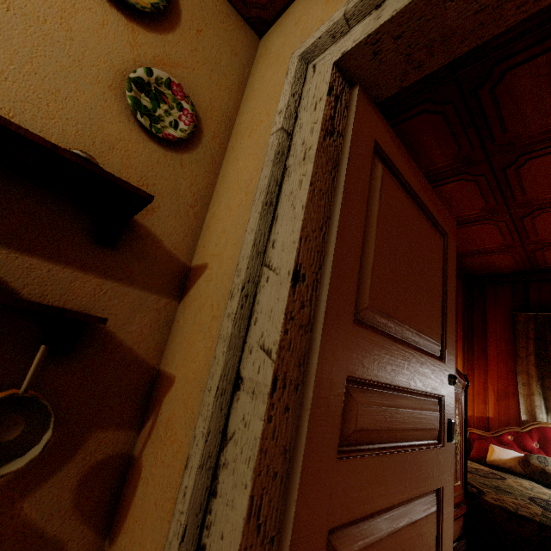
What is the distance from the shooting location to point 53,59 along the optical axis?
96 centimetres

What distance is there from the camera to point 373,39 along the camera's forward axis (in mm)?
849

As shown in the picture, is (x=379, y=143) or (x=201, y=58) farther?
(x=201, y=58)

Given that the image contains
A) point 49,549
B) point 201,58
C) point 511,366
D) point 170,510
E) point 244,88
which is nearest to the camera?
point 170,510

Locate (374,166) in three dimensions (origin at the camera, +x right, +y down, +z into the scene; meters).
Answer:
(0.37, -0.41, 1.04)

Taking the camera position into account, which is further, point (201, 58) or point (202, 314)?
point (201, 58)

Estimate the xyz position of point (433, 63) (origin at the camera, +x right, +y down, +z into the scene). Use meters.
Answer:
(0.50, -0.68, 0.88)

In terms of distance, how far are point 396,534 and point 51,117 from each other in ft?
5.90

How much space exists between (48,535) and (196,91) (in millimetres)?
1782

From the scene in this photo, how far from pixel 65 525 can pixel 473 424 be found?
4.40m

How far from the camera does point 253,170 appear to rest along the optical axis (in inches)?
43.4

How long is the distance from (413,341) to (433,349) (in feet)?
0.71

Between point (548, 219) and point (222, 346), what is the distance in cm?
345

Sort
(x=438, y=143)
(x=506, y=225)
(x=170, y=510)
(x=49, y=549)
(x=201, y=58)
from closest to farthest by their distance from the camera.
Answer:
(x=170, y=510), (x=49, y=549), (x=201, y=58), (x=438, y=143), (x=506, y=225)

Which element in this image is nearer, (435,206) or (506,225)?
(435,206)

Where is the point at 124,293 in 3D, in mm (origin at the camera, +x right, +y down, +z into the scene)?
(-573, 67, 1044)

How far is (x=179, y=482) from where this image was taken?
759 millimetres

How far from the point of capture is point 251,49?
1597 millimetres

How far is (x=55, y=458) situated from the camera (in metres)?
0.87

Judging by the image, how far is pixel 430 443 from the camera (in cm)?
117

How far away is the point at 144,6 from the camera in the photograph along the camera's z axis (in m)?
1.15

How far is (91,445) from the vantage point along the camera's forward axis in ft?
3.08

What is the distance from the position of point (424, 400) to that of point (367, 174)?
0.96 m
